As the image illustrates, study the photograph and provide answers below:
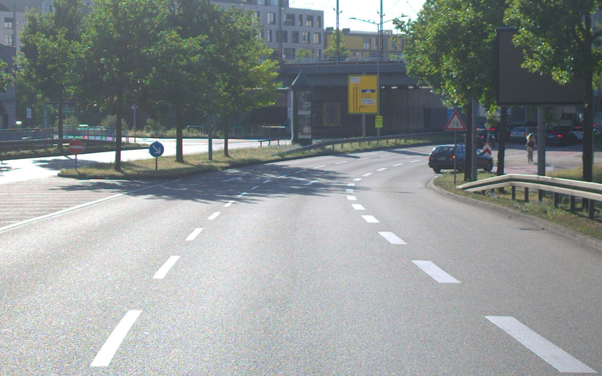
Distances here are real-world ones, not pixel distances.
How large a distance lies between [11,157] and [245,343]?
5768 centimetres

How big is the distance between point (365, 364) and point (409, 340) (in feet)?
4.56

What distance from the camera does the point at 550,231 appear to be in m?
25.3

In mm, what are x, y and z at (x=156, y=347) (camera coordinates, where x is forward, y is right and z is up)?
(10066, -1091, -1194)

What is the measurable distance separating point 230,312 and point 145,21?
40566mm

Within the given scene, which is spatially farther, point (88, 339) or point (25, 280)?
point (25, 280)

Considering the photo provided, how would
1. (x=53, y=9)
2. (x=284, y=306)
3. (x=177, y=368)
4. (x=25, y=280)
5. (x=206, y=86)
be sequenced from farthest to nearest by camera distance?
(x=53, y=9), (x=206, y=86), (x=25, y=280), (x=284, y=306), (x=177, y=368)

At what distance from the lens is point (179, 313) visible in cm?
1211

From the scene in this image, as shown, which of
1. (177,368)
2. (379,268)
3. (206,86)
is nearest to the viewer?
(177,368)

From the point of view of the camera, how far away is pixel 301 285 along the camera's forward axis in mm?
14786

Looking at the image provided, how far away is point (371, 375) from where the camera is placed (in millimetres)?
9006

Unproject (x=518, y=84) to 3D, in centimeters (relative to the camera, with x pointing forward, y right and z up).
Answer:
(3680, 601, 284)

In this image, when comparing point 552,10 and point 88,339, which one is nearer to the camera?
point 88,339

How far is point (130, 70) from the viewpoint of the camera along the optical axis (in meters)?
50.8

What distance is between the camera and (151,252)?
18.6m

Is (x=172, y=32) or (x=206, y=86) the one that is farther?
(x=206, y=86)

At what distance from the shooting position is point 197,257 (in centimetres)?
1819

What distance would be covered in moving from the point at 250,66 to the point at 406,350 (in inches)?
2158

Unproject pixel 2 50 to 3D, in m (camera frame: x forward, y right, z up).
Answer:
(66.07, -14.87, 6.81)

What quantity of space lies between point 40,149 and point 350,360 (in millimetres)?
64341

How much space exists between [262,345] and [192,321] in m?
1.46

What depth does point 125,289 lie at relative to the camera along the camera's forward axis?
1396 cm

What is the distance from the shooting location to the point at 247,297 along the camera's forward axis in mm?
13511
